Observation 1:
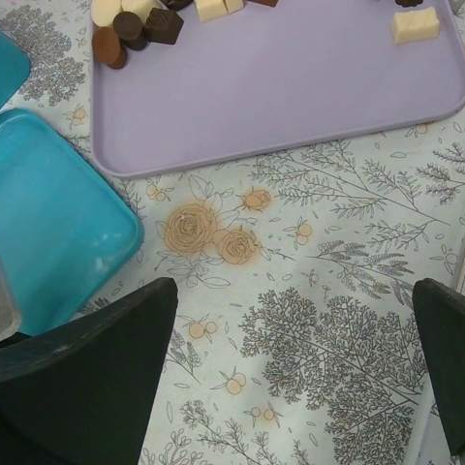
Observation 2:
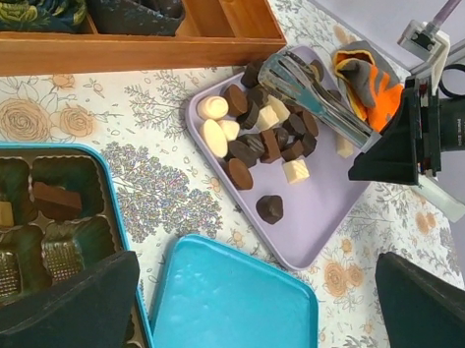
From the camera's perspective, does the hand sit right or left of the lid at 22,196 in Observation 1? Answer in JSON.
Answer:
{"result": "right"}
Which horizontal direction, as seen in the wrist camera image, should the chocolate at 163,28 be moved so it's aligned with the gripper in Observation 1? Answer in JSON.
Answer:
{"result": "right"}
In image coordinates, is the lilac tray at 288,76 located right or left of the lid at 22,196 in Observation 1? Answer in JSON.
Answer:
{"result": "right"}
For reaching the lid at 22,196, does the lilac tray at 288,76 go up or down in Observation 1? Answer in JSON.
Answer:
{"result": "down"}
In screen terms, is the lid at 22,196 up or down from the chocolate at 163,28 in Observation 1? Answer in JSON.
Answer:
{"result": "down"}
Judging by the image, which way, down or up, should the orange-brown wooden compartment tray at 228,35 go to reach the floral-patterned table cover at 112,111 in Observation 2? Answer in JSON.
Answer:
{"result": "down"}
